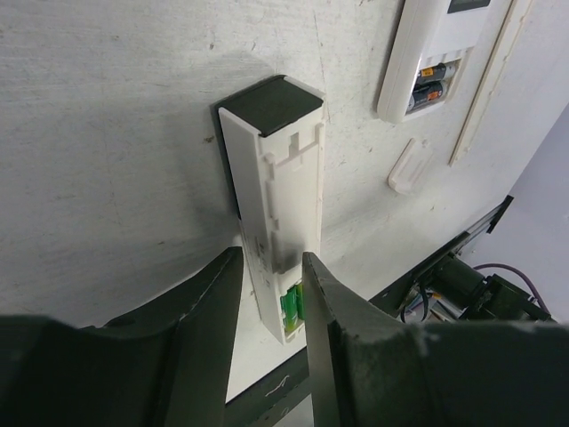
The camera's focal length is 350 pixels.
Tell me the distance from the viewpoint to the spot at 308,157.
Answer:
115 mm
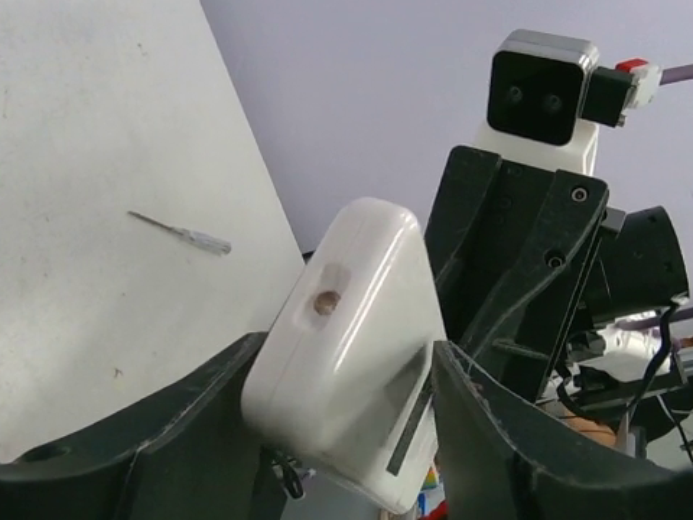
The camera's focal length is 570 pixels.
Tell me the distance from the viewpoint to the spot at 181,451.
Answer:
82 mm
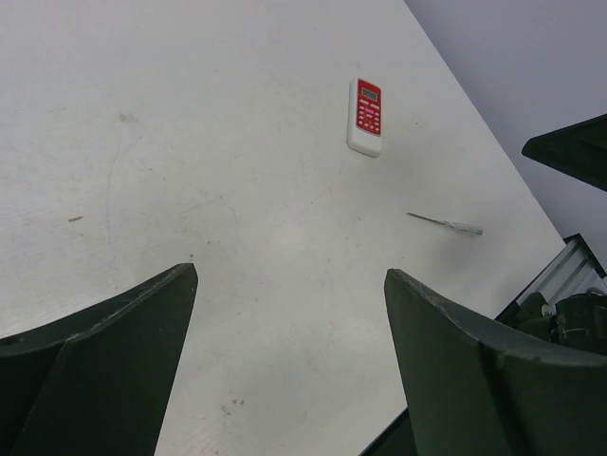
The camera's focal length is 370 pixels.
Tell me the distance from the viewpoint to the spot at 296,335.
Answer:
406 mm
